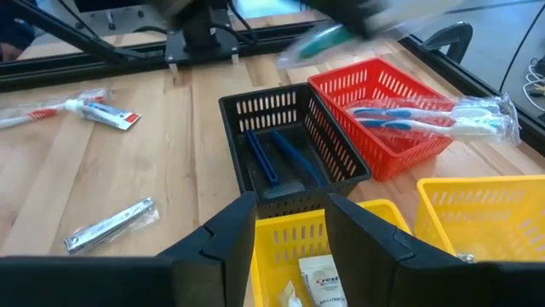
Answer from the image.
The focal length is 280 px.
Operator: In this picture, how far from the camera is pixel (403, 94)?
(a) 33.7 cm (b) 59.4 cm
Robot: a
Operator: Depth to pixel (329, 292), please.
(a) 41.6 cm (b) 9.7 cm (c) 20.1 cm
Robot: c
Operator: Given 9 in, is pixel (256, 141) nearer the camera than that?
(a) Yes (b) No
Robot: b
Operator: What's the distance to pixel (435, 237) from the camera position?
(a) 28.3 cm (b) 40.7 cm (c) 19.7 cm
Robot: c
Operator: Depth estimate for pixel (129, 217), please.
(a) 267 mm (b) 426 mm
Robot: a
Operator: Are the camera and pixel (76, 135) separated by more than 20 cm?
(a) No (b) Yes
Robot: b
